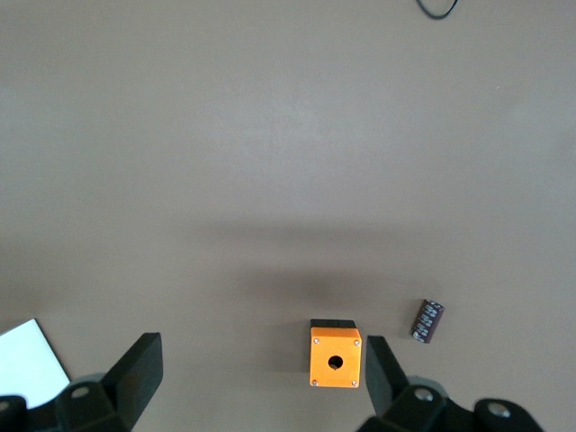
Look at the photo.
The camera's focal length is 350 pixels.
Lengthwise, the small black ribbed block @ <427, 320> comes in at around seven centimetres.
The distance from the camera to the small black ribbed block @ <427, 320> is fifty-three centimetres.
